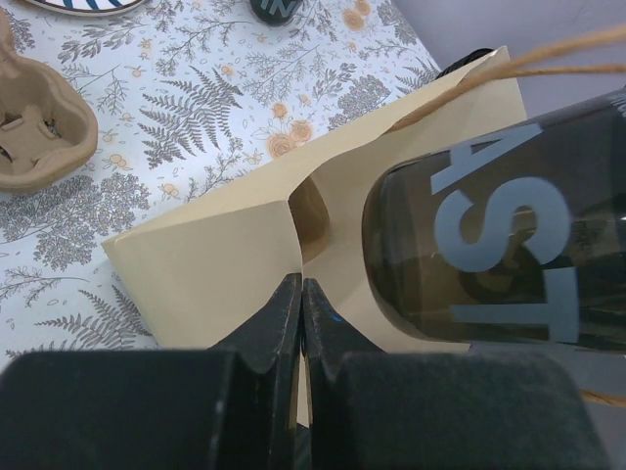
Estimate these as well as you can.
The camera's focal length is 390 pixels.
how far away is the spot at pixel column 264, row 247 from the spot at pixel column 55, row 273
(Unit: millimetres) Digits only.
283
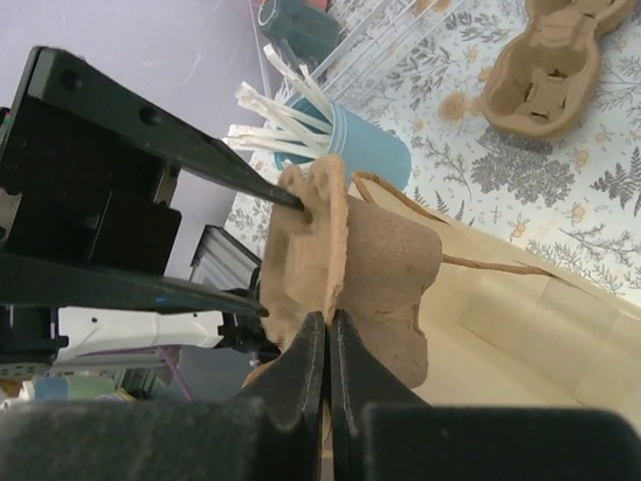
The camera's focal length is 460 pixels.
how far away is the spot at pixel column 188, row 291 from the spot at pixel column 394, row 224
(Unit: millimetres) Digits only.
109
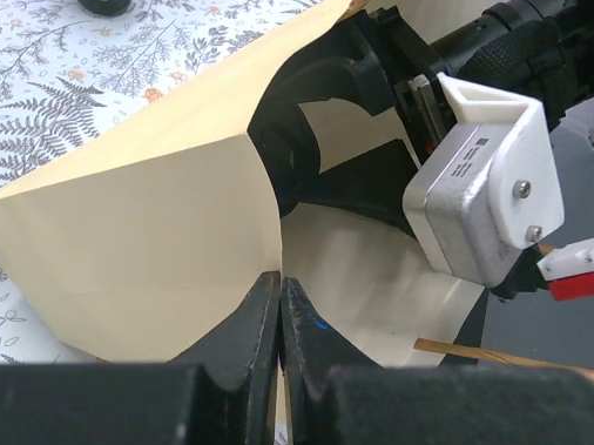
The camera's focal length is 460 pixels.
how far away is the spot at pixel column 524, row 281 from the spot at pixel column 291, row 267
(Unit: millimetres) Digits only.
173
